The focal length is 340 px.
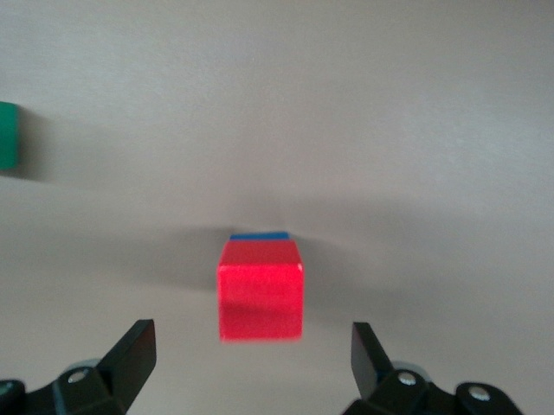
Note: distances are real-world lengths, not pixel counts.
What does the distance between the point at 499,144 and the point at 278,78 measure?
197 mm

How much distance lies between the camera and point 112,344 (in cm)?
29.7

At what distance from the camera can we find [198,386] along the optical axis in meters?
0.311

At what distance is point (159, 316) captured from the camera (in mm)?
295

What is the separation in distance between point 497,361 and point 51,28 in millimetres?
484

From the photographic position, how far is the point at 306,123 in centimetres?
27.1

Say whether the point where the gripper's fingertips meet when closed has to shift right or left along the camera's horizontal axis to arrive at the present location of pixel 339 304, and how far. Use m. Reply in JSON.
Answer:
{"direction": "right", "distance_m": 0.066}

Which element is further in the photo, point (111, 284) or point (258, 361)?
point (258, 361)

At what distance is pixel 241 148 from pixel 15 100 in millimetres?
175

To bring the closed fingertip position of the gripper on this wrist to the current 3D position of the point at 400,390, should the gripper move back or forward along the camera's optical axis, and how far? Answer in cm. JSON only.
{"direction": "back", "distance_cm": 6.4}

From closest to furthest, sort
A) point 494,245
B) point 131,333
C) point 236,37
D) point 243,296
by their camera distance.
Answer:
1. point 131,333
2. point 243,296
3. point 236,37
4. point 494,245

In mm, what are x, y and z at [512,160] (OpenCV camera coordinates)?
(203, -42, 288)

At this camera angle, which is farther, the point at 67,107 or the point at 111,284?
the point at 111,284

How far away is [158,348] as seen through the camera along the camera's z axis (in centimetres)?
30.1

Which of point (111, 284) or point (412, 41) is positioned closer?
point (412, 41)

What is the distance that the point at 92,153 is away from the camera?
26.4 centimetres

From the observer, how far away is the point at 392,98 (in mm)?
272

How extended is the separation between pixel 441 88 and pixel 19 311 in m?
0.403

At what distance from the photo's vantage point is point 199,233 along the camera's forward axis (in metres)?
0.282

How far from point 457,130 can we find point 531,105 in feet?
0.218

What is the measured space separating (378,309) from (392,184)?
116 mm

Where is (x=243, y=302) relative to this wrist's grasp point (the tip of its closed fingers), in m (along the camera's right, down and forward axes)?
(-0.011, -0.002, 0.044)

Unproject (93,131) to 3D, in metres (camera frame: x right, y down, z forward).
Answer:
(-0.146, -0.061, 0.261)

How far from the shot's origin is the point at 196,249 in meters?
0.285

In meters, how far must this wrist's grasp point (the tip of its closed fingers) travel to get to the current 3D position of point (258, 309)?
0.045

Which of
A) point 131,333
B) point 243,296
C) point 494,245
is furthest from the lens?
point 494,245

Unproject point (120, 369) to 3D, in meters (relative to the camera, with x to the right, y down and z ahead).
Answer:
(-0.056, 0.056, 0.116)
